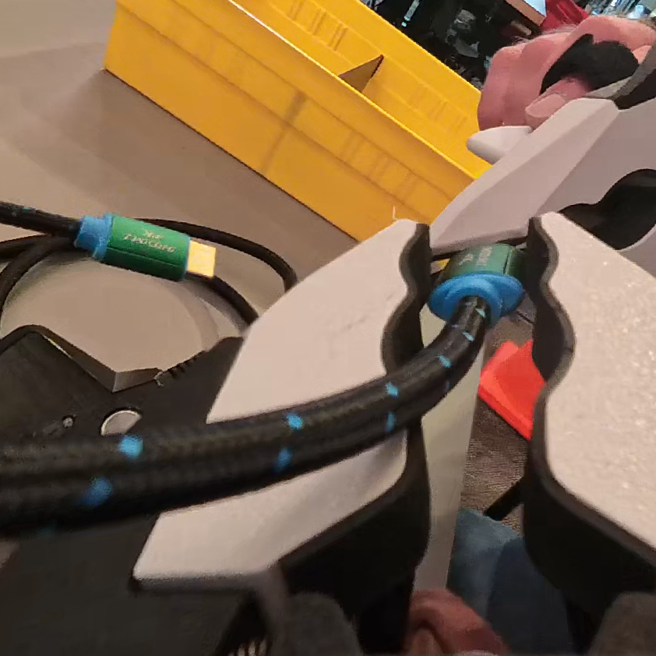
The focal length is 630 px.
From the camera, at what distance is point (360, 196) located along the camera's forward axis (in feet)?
1.506

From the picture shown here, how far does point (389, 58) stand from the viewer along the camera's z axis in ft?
1.922

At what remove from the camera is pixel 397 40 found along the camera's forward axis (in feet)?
1.892

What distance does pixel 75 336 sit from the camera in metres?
0.322
